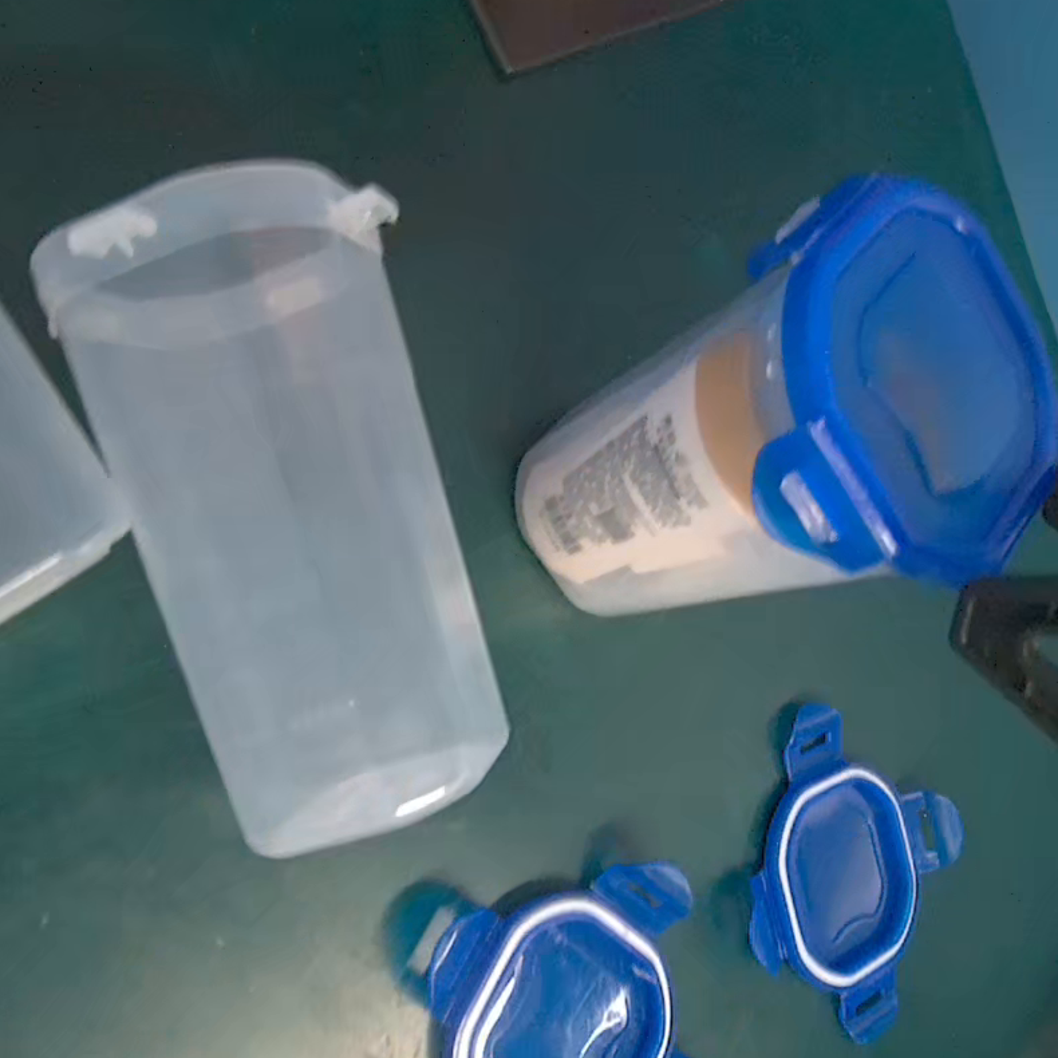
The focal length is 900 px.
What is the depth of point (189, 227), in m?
0.187
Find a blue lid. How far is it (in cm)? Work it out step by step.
Location: (911, 468)
Opposite edges: (902, 178), (906, 573)
Span in the image = sqrt((906 - 902)^2 + (573 - 178)^2) = 395 px
Physical span ≈ 8.3 cm
Distance from the camera = focal length * physical span / span in the image = 900 * 8.3 / 395 = 18.9 cm
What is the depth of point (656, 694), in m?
0.330
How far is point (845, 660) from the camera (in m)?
0.385
